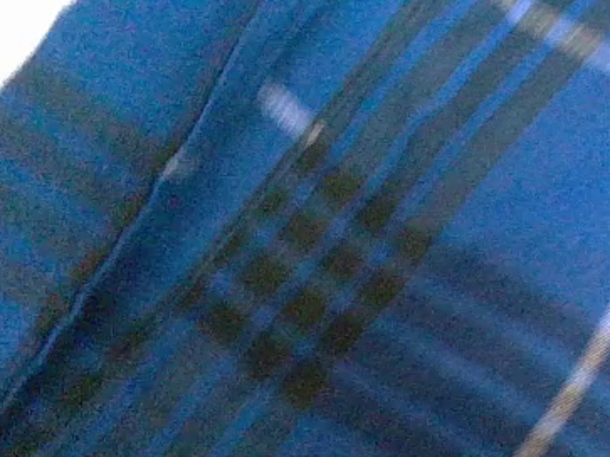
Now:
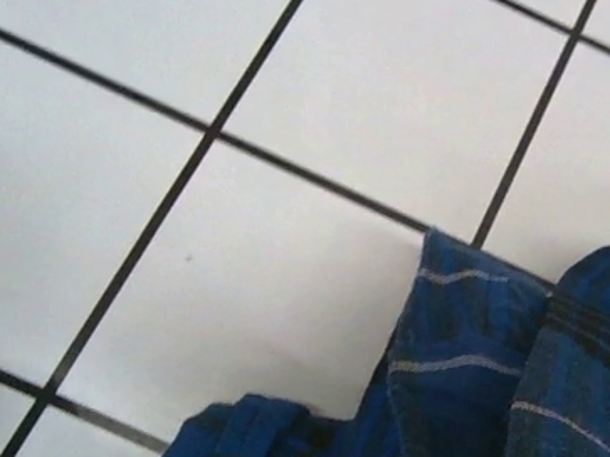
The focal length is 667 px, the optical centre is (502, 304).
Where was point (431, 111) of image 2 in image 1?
out of view
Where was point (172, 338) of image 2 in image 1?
out of view
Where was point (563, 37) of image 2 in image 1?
out of view
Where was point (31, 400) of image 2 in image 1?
out of view
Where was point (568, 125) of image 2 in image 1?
out of view
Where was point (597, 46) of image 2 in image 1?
out of view
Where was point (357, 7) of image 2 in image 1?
out of view
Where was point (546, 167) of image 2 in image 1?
out of view
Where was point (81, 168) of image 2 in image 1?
out of view
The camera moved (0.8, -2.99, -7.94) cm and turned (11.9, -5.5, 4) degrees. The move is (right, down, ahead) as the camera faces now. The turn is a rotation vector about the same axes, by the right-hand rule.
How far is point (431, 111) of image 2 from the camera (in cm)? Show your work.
Same point in image 1: out of view, so can't triangulate
Depth by eye ≈ 24.4 cm
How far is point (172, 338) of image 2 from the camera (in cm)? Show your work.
Same point in image 1: out of view, so can't triangulate
Depth by eye ≈ 21.1 cm
